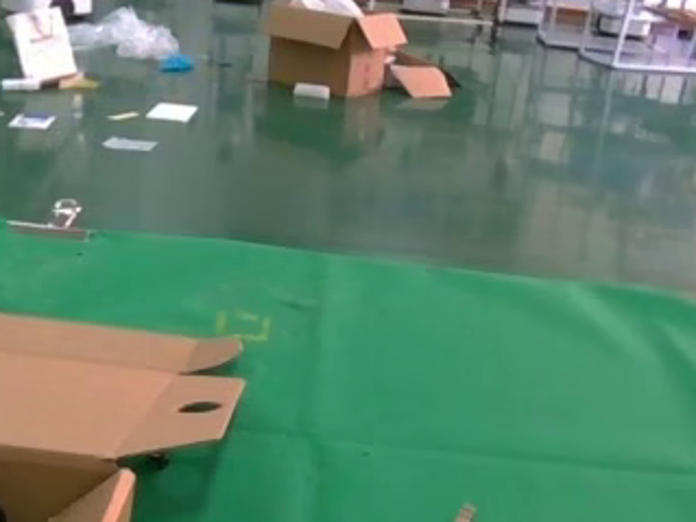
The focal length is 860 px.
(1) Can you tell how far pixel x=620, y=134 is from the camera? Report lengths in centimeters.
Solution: 424.5
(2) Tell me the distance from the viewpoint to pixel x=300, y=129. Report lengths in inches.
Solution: 146.6
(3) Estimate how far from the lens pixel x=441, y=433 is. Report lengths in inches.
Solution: 20.8
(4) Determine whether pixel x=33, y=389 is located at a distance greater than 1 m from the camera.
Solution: No.
